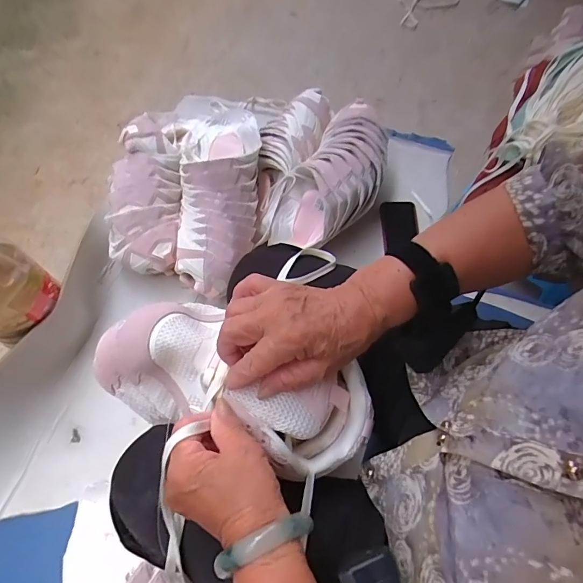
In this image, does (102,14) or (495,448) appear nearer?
(495,448)

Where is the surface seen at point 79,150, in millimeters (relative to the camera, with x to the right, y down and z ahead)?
(-581, -387, 1134)

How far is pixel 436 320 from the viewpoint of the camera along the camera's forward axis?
328 mm

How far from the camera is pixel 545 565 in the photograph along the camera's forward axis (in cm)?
18.9

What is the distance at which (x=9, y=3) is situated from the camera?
150.2cm

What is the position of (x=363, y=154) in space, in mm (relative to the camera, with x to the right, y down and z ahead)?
(157, -298, 901)

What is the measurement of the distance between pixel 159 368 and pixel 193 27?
4.445 feet

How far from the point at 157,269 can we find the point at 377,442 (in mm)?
608

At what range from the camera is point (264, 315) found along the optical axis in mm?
311

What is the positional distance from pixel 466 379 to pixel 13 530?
79.2cm

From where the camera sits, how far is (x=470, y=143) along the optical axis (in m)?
1.08

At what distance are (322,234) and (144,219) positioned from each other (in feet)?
1.23

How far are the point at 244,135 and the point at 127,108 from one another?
451 mm

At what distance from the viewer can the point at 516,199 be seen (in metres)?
0.31

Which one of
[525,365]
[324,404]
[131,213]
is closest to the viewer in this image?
[525,365]

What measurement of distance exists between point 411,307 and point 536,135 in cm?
48.6

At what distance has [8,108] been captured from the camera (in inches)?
47.98

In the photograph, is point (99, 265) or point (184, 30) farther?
point (184, 30)

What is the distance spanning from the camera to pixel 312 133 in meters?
0.96

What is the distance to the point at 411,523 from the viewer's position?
30.5 cm

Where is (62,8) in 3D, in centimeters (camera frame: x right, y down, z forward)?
(-83.3, -103.0, 150.6)

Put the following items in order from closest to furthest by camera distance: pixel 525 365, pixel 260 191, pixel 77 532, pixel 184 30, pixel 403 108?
pixel 525 365
pixel 77 532
pixel 260 191
pixel 403 108
pixel 184 30

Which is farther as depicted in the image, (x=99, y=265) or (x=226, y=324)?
(x=99, y=265)
